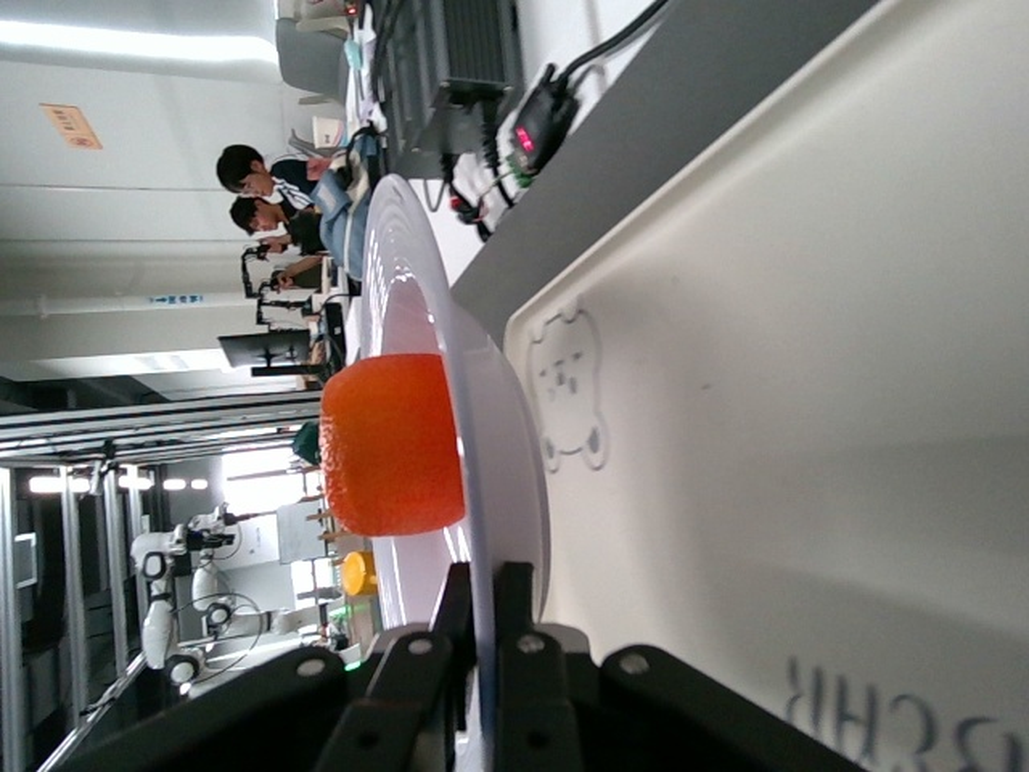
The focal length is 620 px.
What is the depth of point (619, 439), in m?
0.321
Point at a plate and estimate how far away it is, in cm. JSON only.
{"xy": [412, 314], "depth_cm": 23.8}
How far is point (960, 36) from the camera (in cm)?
15.0
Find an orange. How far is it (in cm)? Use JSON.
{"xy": [388, 438], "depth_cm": 20.1}
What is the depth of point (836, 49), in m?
0.173
